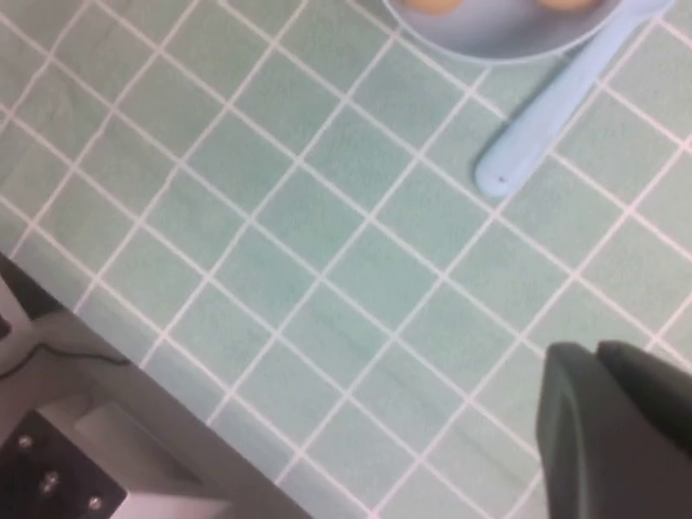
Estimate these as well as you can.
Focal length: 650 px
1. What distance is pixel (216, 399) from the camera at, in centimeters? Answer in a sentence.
In camera coordinates, pixel (216, 399) has a depth of 34.6 centimeters.
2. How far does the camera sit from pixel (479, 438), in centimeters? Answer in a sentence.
Measured from the camera, pixel (479, 438) is 32.6 centimeters away.
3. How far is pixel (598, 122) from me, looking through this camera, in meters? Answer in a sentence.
From the lens, pixel (598, 122) is about 0.316 meters away.
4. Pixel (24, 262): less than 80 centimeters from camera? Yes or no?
yes
